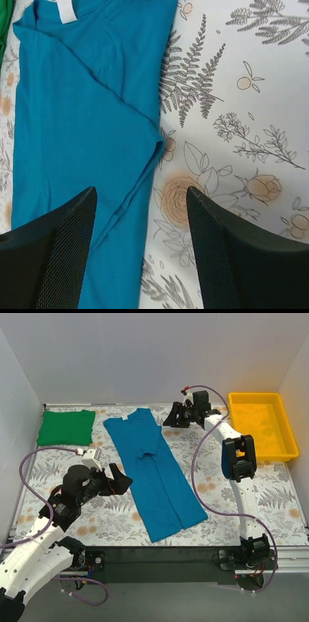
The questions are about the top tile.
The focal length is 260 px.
Am I, at my fingertips, closer than 4.8 inches to the label at (67, 9)? (Y/N)
N
In which lateral direction, left or right, does the shirt at (78, 130) sit relative to the gripper? Tell me briefly.
Should be left.
What forward advance puts the fingertips level with the shirt at (78, 130)? [inches] Tell me briefly.
4.0 inches or so.
